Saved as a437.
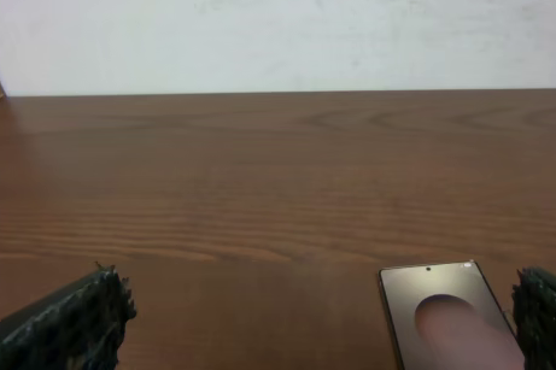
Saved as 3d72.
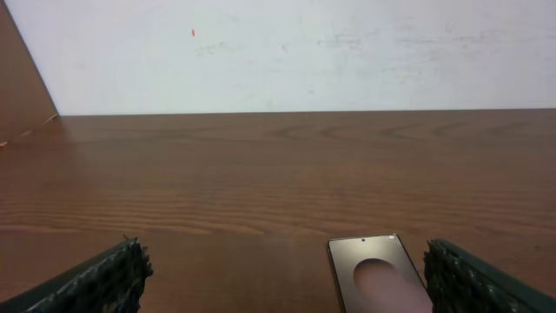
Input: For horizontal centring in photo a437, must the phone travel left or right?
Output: left
